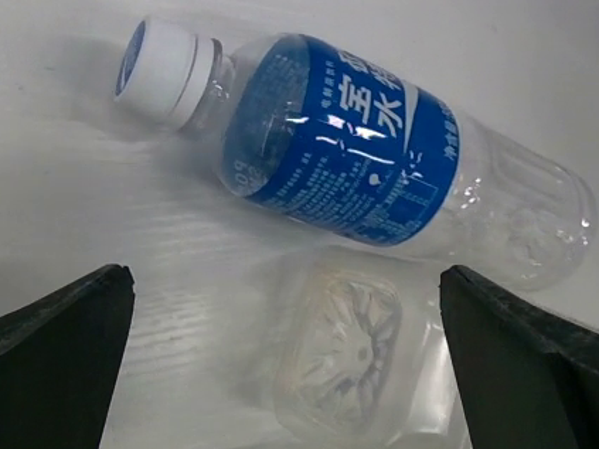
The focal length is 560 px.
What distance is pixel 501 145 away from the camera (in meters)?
0.294

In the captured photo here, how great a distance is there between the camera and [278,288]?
234 mm

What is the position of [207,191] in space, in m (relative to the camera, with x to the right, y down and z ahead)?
(-0.035, -0.013, 0.213)

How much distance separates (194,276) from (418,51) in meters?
0.149

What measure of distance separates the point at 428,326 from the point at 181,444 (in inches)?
4.21

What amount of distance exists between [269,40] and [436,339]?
4.72 inches

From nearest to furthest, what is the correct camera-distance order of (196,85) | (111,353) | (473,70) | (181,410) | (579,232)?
(111,353)
(196,85)
(181,410)
(473,70)
(579,232)

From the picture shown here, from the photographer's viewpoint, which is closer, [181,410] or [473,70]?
[181,410]

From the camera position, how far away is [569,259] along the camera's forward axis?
0.331 m

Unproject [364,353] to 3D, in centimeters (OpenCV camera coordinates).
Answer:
(2.3, 4.6, 19.9)

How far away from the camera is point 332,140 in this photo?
170 millimetres

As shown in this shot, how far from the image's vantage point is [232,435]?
0.749 feet

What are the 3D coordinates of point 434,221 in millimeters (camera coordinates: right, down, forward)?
(56, -1, 230)

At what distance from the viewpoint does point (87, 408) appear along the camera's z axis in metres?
0.121

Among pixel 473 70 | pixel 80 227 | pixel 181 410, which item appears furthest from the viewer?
pixel 473 70

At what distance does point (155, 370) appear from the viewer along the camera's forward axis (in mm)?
209

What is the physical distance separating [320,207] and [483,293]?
75mm

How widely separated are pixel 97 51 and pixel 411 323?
0.465 feet

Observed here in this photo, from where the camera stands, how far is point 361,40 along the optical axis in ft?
0.800

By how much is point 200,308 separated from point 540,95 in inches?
8.91

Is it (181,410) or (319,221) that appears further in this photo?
(181,410)

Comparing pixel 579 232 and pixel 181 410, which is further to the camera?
pixel 579 232

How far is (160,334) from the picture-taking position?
20.9 cm
